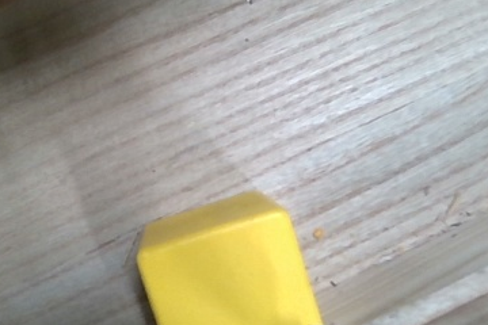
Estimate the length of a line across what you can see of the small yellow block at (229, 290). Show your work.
Physical size ~ 4.9 cm
Edges: (155, 315), (304, 266)
Size in pixels = sqrt((304 - 155)**2 + (315 - 266)**2) = 157 px
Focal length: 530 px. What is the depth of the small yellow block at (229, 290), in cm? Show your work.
Depth = focal length * physical size / size in pixels = 530 * 4.9 / 157 = 16.5 cm
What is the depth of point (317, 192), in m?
0.21
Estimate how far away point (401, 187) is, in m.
0.21
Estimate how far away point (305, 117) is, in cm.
20.8
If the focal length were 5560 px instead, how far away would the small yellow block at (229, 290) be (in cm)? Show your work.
Depth = focal length * physical size / size in pixels = 5560 * 4.9 / 157 = 173.5 cm
